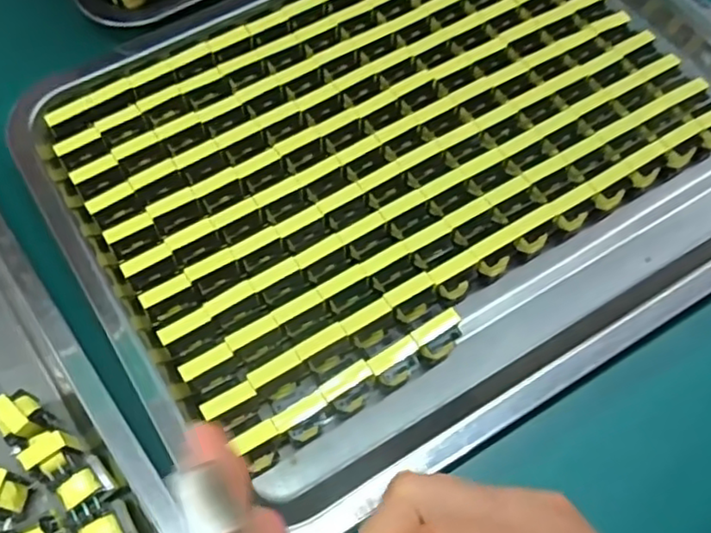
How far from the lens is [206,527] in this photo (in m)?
0.163

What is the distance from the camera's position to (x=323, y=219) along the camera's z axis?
0.325 meters

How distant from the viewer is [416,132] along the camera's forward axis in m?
0.355

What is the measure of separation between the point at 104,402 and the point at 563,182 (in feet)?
0.812

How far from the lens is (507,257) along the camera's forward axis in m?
0.324

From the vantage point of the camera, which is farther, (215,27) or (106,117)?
(215,27)

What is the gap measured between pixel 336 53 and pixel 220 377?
0.647 ft

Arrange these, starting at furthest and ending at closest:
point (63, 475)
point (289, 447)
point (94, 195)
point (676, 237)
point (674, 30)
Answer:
point (674, 30)
point (676, 237)
point (94, 195)
point (289, 447)
point (63, 475)

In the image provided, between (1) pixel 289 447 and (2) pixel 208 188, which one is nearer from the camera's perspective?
(1) pixel 289 447

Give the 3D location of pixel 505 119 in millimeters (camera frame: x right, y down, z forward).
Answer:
(79, -77, 359)

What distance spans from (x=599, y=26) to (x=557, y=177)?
0.371ft

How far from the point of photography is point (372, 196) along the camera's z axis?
334 mm

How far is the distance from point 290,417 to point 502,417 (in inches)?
3.65

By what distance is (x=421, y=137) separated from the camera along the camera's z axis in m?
0.353

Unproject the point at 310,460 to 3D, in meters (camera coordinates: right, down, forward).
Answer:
(-0.021, 0.088, 0.288)

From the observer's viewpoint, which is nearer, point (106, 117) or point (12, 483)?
point (12, 483)

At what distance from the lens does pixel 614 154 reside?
35.7cm

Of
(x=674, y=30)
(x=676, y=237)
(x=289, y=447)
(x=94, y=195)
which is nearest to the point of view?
(x=289, y=447)

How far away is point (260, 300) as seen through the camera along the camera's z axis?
301 millimetres

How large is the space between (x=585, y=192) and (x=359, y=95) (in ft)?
0.426

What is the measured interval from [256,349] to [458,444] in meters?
0.098

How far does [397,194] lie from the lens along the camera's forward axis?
0.335 metres

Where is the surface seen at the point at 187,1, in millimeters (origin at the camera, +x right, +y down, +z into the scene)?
(-105, -163, 411)
